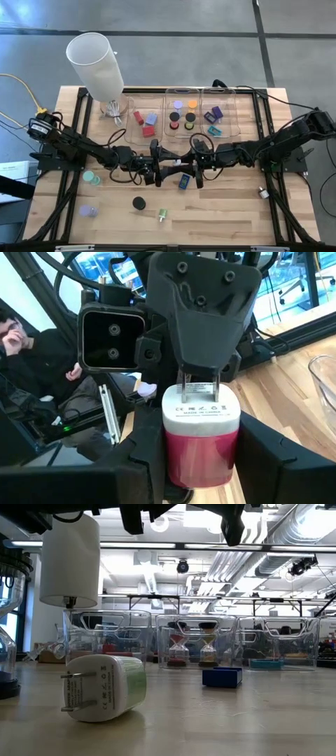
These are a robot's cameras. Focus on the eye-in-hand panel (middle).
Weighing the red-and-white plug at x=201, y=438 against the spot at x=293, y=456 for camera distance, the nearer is the spot at x=293, y=456.
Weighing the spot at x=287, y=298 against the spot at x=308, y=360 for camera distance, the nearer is the spot at x=308, y=360.
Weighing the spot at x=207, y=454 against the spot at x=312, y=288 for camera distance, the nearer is the spot at x=207, y=454.
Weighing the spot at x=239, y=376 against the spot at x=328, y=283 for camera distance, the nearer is the spot at x=239, y=376.
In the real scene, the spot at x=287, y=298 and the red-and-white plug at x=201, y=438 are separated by 321.3 centimeters, point to point.
